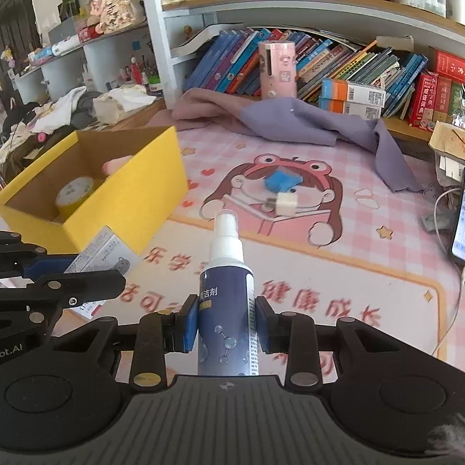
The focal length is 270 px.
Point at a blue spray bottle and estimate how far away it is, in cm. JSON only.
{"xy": [227, 308], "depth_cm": 12.8}
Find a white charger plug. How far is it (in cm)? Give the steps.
Position in the image: (286, 204)
Edges: (274, 203), (298, 203)
Size in pixels = 298 - 274 = 24 px
True size ≈ 3.2 cm
Depth = focal length · true size / size in pixels = 270 · 3.2 / 24 = 36.0 cm
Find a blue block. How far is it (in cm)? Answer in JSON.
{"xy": [281, 181], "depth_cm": 40.7}
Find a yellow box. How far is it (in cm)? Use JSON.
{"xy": [148, 186], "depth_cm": 33.7}
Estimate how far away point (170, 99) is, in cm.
67.9
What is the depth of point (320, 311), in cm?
26.8
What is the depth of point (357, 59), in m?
0.456
